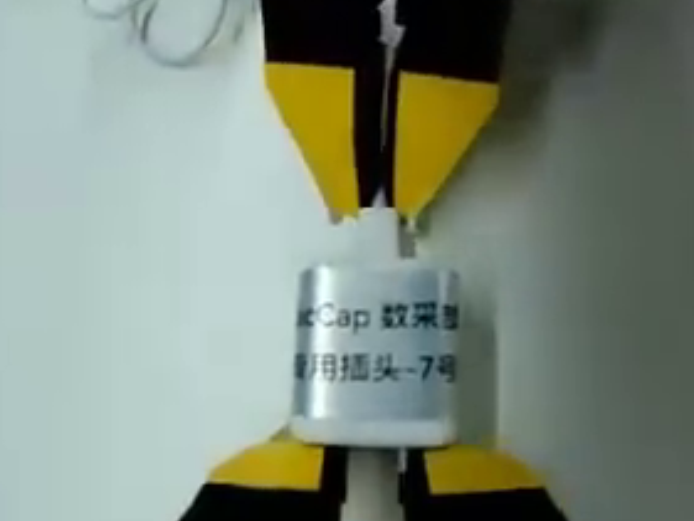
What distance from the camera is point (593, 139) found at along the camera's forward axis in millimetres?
146

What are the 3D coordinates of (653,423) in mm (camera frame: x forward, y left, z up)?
(127, -87, -50)

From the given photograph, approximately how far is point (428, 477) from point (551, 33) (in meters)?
0.144

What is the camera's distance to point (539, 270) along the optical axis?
141mm

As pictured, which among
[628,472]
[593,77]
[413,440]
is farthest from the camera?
[593,77]

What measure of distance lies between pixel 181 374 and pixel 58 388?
48mm

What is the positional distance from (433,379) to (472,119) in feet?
0.191

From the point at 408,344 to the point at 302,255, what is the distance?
51mm

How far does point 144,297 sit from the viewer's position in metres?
0.154

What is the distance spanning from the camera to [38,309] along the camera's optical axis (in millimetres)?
157

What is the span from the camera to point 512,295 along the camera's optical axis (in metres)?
0.140

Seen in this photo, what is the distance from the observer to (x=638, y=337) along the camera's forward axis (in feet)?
0.435

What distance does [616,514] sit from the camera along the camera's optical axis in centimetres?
12.3

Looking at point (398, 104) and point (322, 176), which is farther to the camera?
point (322, 176)

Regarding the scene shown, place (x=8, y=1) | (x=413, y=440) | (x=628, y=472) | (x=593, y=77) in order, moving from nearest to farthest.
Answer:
(x=413, y=440) < (x=628, y=472) < (x=593, y=77) < (x=8, y=1)

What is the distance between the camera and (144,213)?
15.9 cm

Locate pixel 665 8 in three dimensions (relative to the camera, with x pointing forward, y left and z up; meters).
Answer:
(0.151, -0.120, 0.090)

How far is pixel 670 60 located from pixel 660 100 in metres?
0.019

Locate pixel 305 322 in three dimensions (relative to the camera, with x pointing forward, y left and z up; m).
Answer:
(0.116, 0.009, -0.014)

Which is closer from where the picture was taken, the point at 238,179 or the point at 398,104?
the point at 398,104

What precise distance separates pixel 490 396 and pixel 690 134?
0.107m

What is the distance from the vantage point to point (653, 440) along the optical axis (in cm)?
12.6

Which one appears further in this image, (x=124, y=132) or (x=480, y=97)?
(x=124, y=132)
